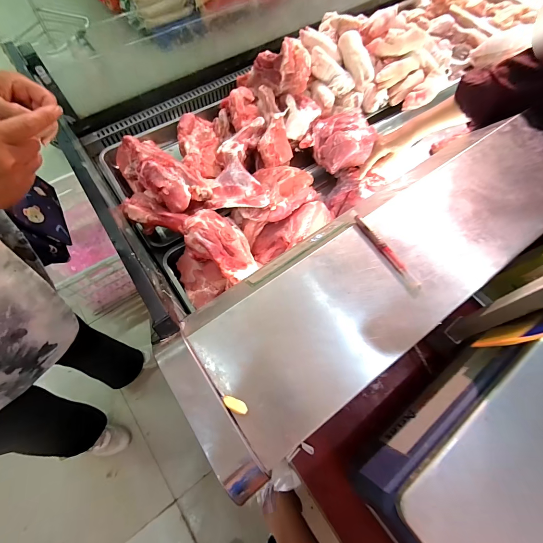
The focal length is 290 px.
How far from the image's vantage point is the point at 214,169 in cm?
79.1

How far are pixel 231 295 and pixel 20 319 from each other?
32.6 centimetres

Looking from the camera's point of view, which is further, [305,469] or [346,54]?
[346,54]

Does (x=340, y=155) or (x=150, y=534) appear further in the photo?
(x=150, y=534)

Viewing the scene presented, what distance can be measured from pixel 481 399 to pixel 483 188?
328 millimetres

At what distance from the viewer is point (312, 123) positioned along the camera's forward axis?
0.845 metres

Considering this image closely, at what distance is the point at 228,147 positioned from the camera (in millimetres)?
767

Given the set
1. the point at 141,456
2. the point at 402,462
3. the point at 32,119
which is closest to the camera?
the point at 32,119

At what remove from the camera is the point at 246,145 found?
78.6cm

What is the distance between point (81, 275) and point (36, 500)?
837mm

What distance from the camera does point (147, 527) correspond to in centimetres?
105.9

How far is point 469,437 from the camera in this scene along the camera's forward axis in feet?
1.060

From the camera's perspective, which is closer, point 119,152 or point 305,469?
point 305,469

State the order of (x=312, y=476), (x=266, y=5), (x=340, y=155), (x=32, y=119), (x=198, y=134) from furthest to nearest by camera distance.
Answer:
1. (x=266, y=5)
2. (x=198, y=134)
3. (x=340, y=155)
4. (x=312, y=476)
5. (x=32, y=119)

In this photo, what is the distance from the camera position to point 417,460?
32.7 cm

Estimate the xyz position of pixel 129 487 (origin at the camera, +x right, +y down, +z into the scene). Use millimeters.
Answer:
(-540, 816, 1103)

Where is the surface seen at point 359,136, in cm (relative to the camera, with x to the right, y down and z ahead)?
(24.2, -37.4, 80.4)

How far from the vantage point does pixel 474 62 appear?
3.570 ft

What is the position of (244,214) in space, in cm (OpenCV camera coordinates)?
(-6.5, -13.9, 71.3)

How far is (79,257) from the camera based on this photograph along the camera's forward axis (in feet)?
4.348

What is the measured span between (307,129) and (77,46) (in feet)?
3.943

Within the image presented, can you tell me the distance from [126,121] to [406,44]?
926mm

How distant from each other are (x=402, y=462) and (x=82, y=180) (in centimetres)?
61.1
